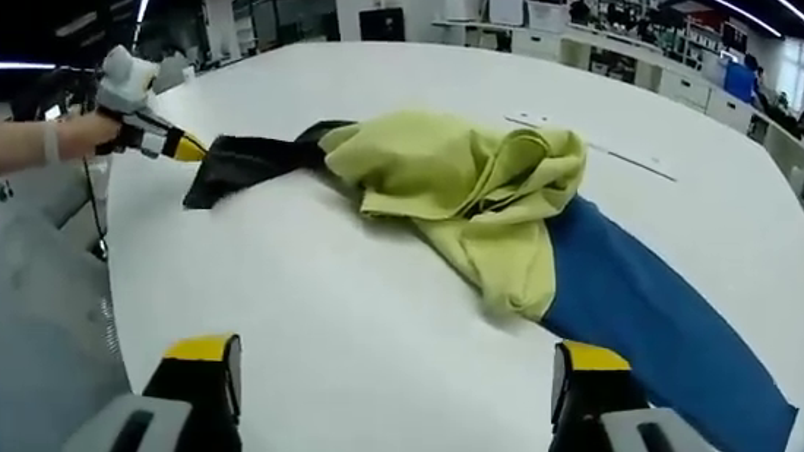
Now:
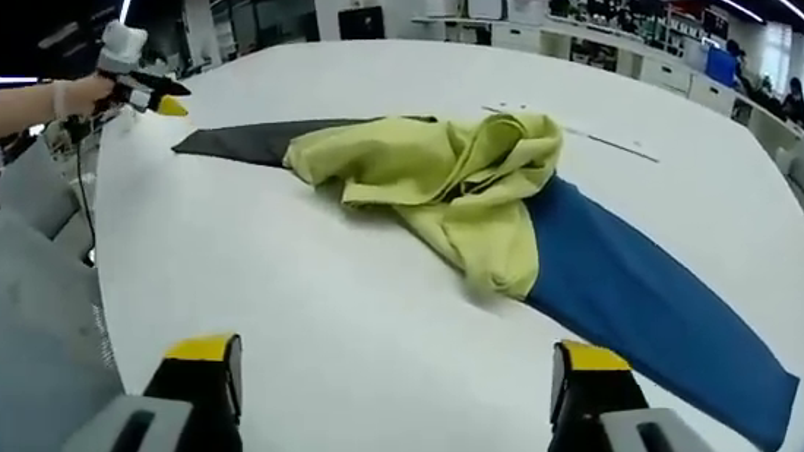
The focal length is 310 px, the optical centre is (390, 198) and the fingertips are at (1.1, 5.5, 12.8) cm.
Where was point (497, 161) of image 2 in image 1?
[518, 179]
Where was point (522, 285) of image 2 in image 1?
[539, 307]
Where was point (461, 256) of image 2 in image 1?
[478, 274]
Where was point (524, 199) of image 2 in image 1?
[544, 219]
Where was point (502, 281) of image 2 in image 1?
[519, 303]
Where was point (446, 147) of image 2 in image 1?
[468, 160]
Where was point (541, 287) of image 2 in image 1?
[557, 309]
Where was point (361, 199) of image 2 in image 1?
[380, 210]
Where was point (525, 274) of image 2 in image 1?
[542, 295]
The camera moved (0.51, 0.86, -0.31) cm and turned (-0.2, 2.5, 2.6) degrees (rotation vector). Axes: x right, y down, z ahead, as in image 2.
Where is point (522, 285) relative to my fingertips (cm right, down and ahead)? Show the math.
In image 1: (539, 307)
Lens distortion: too large to triangulate
Depth by eye ≈ 18.7 cm
Right of the camera ≈ 8.8 cm
Down from the camera ≈ 5.8 cm
From the fingertips = (right, down, depth) − fingertips = (8.8, 5.8, 18.7) − (1.1, 5.5, 12.8) = (7.7, 0.3, 5.9) cm
Between the fingers? no
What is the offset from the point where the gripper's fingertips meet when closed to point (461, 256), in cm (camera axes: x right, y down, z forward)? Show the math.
In image 1: (478, 274)
Lens distortion: too large to triangulate
Depth by eye ≈ 20.8 cm
Right of the camera ≈ 4.9 cm
Down from the camera ≈ 4.1 cm
From the fingertips = (right, down, depth) − fingertips = (4.9, 4.1, 20.8) − (1.1, 5.5, 12.8) = (3.8, -1.4, 8.0) cm
Between the fingers? no
